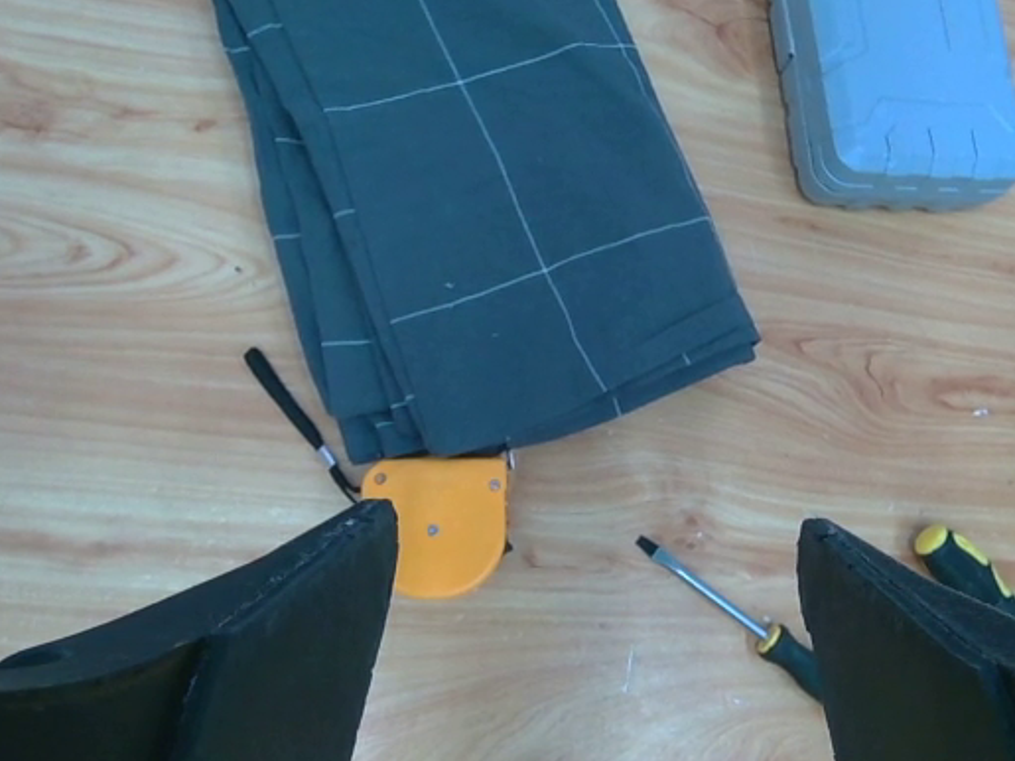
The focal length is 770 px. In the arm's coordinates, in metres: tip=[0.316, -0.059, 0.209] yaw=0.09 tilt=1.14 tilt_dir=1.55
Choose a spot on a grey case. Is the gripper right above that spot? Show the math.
Grey case: pixel (889, 36)
Going straight down, the gripper lands at: (493, 576)
Error right in the image ≈ 0.179 m
Error up in the image ≈ 0.274 m
Image right, in the arm's axes = (cos(yaw), sin(yaw)) = (cos(0.09), sin(0.09)) = (0.996, 0.090)
Image up, in the arm's axes = (-sin(yaw), cos(yaw)) = (-0.090, 0.996)
Move = error right × image right + error up × image up = 0.179 × (0.996, 0.090) + 0.274 × (-0.090, 0.996) = (0.154, 0.289) m
Goal = tip + move = (0.316, -0.059) + (0.154, 0.289) = (0.470, 0.230) m
Distance to move = √(0.154² + 0.289²) = 0.327 m
Lined up (within 0.02 m)? 0.327 ≥ 0.02, so no
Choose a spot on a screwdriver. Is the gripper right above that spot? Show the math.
Screwdriver: pixel (779, 649)
Going straight down, the gripper lands at: (493, 576)
Error right in the image ≈ 0.132 m
Error up in the image ≈ -0.026 m
Image right, in the arm's axes = (cos(yaw), sin(yaw)) = (cos(0.09), sin(0.09)) = (0.996, 0.090)
Image up, in the arm's axes = (-sin(yaw), cos(yaw)) = (-0.090, 0.996)
Move = error right × image right + error up × image up = 0.132 × (0.996, 0.090) + (-0.026) × (-0.090, 0.996) = (0.134, -0.014) m
Goal = tip + move = (0.316, -0.059) + (0.134, -0.014) = (0.450, -0.073) m
Distance to move = √(0.134² + (-0.014)²) = 0.135 m
Lined up (within 0.02 m)? 0.135 ≥ 0.02, so no
